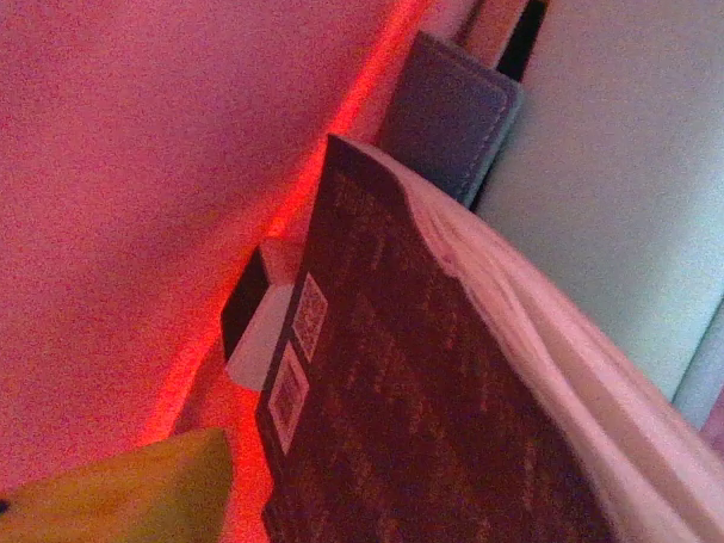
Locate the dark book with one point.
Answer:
(438, 426)

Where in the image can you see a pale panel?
(629, 186)

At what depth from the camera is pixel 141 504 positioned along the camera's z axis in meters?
0.065

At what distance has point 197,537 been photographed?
7.4 cm

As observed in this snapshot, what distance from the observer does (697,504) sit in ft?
0.194

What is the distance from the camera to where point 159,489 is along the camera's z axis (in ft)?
0.223

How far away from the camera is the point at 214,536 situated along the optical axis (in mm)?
82
